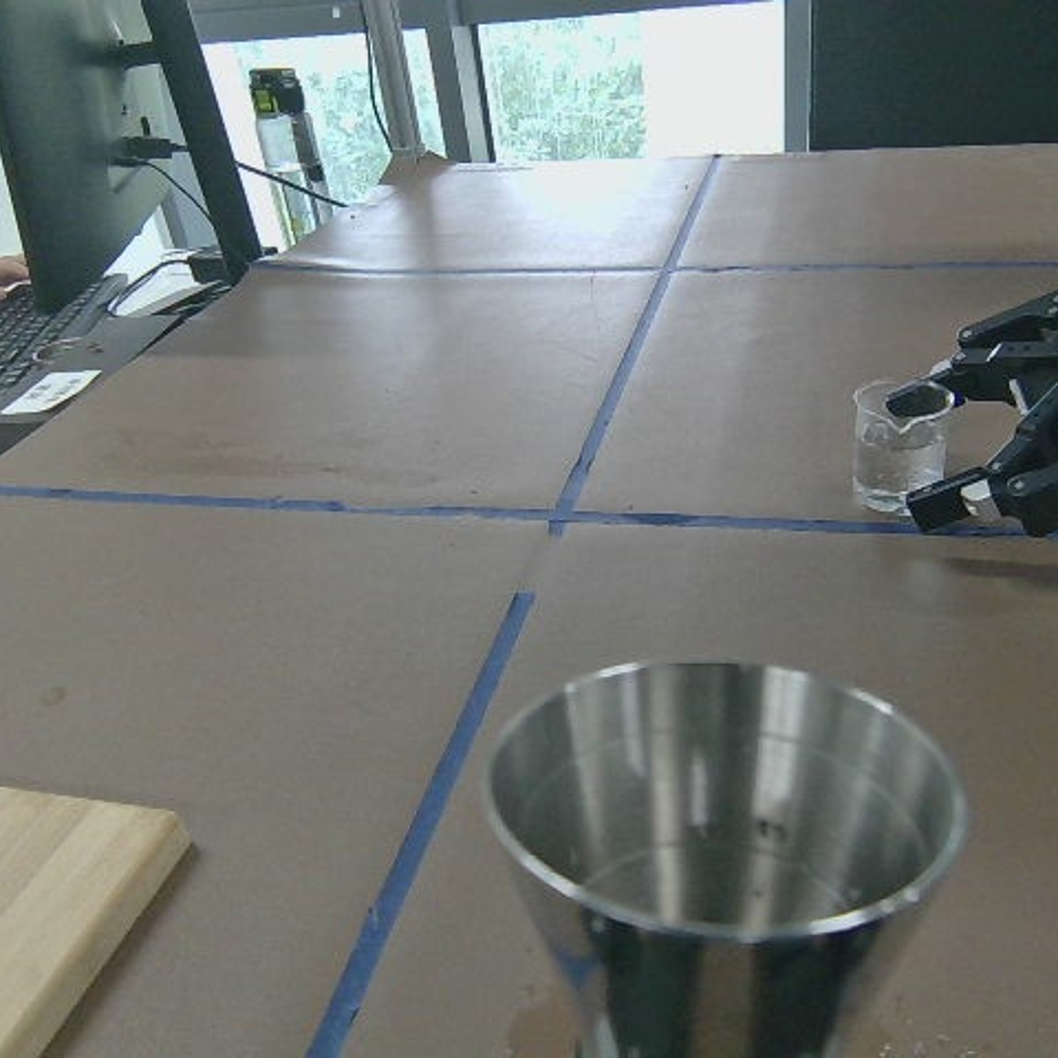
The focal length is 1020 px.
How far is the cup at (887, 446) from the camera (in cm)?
51.0
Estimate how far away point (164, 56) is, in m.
0.942
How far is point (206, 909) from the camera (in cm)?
36.5
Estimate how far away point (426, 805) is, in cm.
39.8
